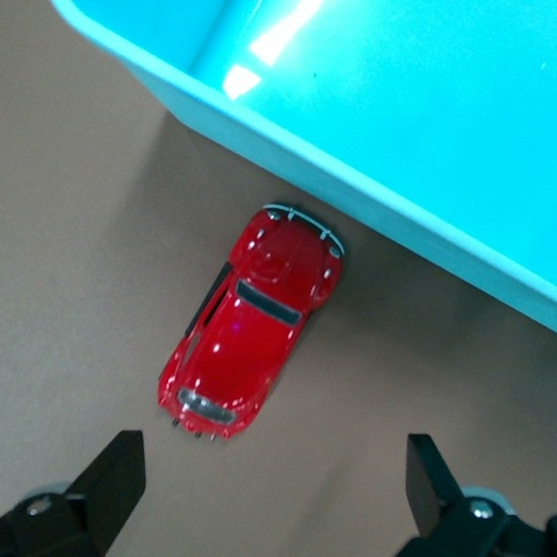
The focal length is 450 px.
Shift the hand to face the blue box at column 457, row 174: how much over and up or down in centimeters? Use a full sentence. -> The sideways and vertical offset from the gripper's axis to the blue box at column 457, row 174 is 8.6 centimeters to the right and 10.5 centimeters up.
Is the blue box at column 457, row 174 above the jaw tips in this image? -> Yes.
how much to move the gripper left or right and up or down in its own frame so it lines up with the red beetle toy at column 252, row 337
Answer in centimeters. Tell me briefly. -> It's 1.3 centimeters to the left and 3.3 centimeters up.
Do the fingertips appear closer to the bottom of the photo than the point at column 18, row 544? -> No.
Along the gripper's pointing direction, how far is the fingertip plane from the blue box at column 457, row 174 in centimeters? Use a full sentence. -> Only counting the approach direction, the blue box at column 457, row 174 is forward of the fingertip plane by 7.1 centimeters.
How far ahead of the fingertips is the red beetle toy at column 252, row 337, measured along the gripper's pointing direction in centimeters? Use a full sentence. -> Measured along the approach axis, the fingertips are short of the red beetle toy at column 252, row 337 by 2.9 centimeters.
